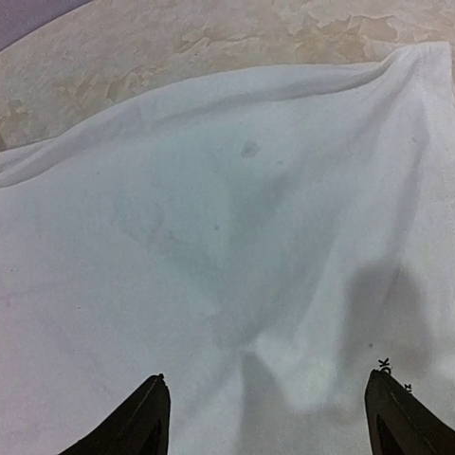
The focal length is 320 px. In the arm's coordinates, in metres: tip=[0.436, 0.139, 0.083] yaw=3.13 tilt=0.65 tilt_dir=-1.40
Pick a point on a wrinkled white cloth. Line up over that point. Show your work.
Wrinkled white cloth: at (261, 236)
Where the gripper would land: (286, 352)
Error right in the image ~ -0.013 m
Error up in the image ~ 0.063 m
Image right, in the arm's axes = (cos(yaw), sin(yaw)) = (cos(3.13), sin(3.13)) = (-1.000, 0.012)
Image up, in the arm's axes = (-sin(yaw), cos(yaw)) = (-0.012, -1.000)
Move = error right * image right + error up * image up = -0.013 * (-1.000, 0.012) + 0.063 * (-0.012, -1.000) = (0.012, -0.063) m
Target = tip + move = (0.436, 0.139) + (0.012, -0.063) = (0.448, 0.076) m
Length of the move = sqrt(0.012**2 + (-0.063)**2) = 0.064 m
Lined up to begin with (within 0.02 m)? 0.064 >= 0.02, so no
